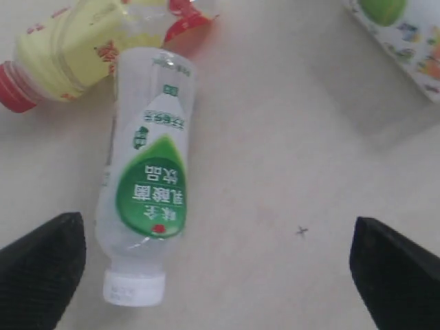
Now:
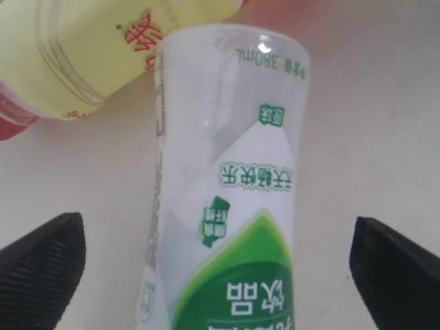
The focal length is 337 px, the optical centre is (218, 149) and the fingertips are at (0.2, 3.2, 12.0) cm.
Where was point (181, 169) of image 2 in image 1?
[125, 114]
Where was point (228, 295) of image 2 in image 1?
[146, 170]
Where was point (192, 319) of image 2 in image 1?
[128, 181]
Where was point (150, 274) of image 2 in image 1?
[107, 168]
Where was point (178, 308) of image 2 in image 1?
[121, 178]
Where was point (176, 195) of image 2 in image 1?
[122, 127]
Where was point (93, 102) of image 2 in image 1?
[78, 89]
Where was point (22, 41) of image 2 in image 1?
[41, 53]
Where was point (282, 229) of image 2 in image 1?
[177, 146]
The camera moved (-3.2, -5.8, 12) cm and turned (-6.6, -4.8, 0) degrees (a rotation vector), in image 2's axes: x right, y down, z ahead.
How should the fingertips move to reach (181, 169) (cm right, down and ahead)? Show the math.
Match in image 1: (125, 114)
Lens distortion: small
Without the rotation = (125, 114) rotated by (6.6, 4.8, 0) degrees = (153, 75)
Disparity in y = 75 - 169 = -94 px
Pixels from centre = 75 - 149 = -74 px
Depth = (focal length * move down - pixels from centre * move ahead) / disparity = (337 * (-5.8) - (-74) * 12) / (-94) = (-1954.6 - (-888)) / (-94) = -1066.6 / (-94) = 11.3 cm
Right of the camera = (x - centre x) * depth / focal length = (181 - 218) * 11.3 / 337 = -1.2 cm
Down from the camera = (y - centre y) * depth / focal length = (169 - 149) * 11.3 / 337 = 0.7 cm
Offset = (right, down, depth) - fingertips = (-1.2, 0.7, 11.3) - (0.2, 3.2, 12.0) = (-1.4, -2.5, -0.7) cm
If I closed now, would that point be between the fingertips? no
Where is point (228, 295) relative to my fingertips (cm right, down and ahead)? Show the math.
Match in image 1: (146, 170)
Lens distortion: small
Without the rotation = (146, 170) rotated by (6.6, 4.8, 0) degrees = (175, 131)
Disparity in y = 131 - 295 = -164 px
Pixels from centre = 131 - 149 = -18 px
Depth = (focal length * move down - pixels from centre * move ahead) / disparity = (337 * (-5.8) - (-18) * 12) / (-164) = (-1954.6 - (-216)) / (-164) = -1738.6 / (-164) = 10.6 cm
Right of the camera = (x - centre x) * depth / focal length = (228 - 218) * 10.6 / 337 = 0.3 cm
Down from the camera = (y - centre y) * depth / focal length = (295 - 149) * 10.6 / 337 = 4.6 cm
Offset = (right, down, depth) - fingertips = (0.3, 4.6, 10.6) - (0.2, 3.2, 12.0) = (0.1, 1.4, -1.4) cm
If I closed now, would that point be between the fingertips? yes
